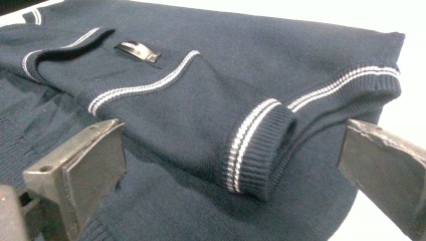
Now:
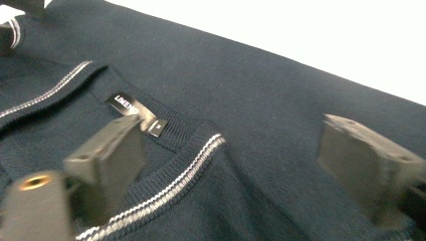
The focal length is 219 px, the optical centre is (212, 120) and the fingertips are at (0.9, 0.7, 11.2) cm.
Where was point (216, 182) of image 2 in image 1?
[195, 74]
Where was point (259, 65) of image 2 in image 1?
[226, 21]
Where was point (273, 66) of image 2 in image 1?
[236, 21]
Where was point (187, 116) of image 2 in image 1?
[175, 51]
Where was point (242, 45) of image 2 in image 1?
[213, 11]
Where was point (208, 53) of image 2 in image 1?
[189, 19]
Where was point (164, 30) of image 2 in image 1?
[156, 10]
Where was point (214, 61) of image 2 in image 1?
[194, 23]
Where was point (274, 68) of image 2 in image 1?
[237, 22]
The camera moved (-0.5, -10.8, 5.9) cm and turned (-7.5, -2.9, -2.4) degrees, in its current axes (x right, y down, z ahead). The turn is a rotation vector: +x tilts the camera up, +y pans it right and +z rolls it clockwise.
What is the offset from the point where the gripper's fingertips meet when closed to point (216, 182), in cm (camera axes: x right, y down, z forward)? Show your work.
Match in image 1: (195, 74)
Lens distortion: small
Without the rotation = (195, 74) rotated by (7.5, 2.9, 2.4) degrees = (208, 43)
Disparity in y = 43 - 182 = -139 px
Pixels from centre = 43 - 120 = -77 px
Depth = (focal length * move down - pixels from centre * move ahead) / disparity = (219 * (-10.8) - (-77) * 5.9) / (-139) = (-2365.2 - (-454.3)) / (-139) = -1910.9 / (-139) = 13.7 cm
Right of the camera = (x - centre x) * depth / focal length = (216 - 212) * 13.7 / 219 = 0.3 cm
Down from the camera = (y - centre y) * depth / focal length = (182 - 120) * 13.7 / 219 = 3.9 cm
From the fingertips = (right, down, depth) - fingertips = (0.3, 3.9, 13.7) - (0.9, 0.7, 11.2) = (-0.6, 3.2, 2.5) cm
Would the fingertips close on that exact spot? no
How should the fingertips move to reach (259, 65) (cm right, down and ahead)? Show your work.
Match in image 1: (226, 21)
Lens distortion: small
Without the rotation = (226, 21) rotated by (7.5, 2.9, 2.4) degrees = (244, -16)
Disparity in y = -16 - 65 = -81 px
Pixels from centre = -16 - 120 = -136 px
Depth = (focal length * move down - pixels from centre * move ahead) / disparity = (219 * (-10.8) - (-136) * 5.9) / (-81) = (-2365.2 - (-802.4)) / (-81) = -1562.8 / (-81) = 19.3 cm
Right of the camera = (x - centre x) * depth / focal length = (259 - 212) * 19.3 / 219 = 4.1 cm
Down from the camera = (y - centre y) * depth / focal length = (65 - 120) * 19.3 / 219 = -4.8 cm
From the fingertips = (right, down, depth) - fingertips = (4.1, -4.8, 19.3) - (0.9, 0.7, 11.2) = (3.2, -5.5, 8.1) cm
Would the fingertips close on that exact spot? no
